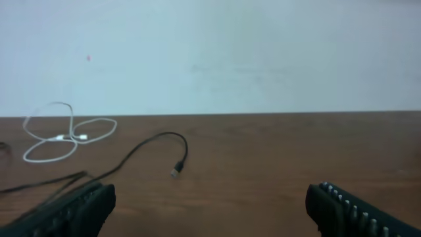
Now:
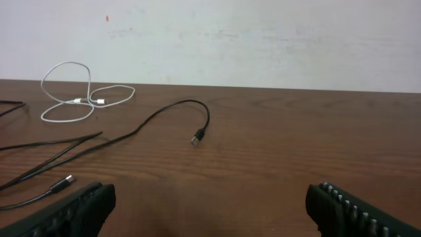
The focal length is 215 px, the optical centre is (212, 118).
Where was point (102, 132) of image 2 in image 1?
[85, 170]
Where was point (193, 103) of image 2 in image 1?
[171, 134]
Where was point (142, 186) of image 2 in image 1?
[127, 222]
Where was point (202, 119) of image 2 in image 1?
[181, 150]
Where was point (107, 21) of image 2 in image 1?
[88, 60]
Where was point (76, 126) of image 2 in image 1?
[60, 164]
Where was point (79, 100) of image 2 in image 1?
[62, 137]
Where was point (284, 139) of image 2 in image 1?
[255, 164]
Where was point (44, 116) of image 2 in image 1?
[26, 157]
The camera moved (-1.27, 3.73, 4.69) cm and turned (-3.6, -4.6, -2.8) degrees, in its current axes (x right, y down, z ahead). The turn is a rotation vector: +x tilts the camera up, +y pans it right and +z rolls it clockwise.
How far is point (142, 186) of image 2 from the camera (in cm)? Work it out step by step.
Same point in image 1: (127, 222)
Lens distortion: small
Corrected for the turn = (127, 222) rotated by (3.6, 4.6, 2.8) degrees = (144, 200)
Shift in y = 200 - 186 = 14 px
Pixels from centre = 200 - 118 = 82 px
Depth = (focal length * move down - pixels from centre * move ahead) / shift = (215 * 3.73 - 82 * 4.69) / 14 = (801.95 - 384.58) / 14 = 417.37 / 14 = 29.8 cm
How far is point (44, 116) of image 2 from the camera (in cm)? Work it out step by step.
Same point in image 1: (26, 157)
Lens distortion: small
Corrected for the turn = (26, 157) rotated by (3.6, 4.6, 2.8) degrees = (54, 133)
Shift in y = 133 - 116 = 17 px
Pixels from centre = 133 - 118 = 15 px
Depth = (focal length * move down - pixels from centre * move ahead) / shift = (215 * 3.73 - 15 * 4.69) / 17 = (801.95 - 70.35) / 17 = 731.6 / 17 = 43.0 cm
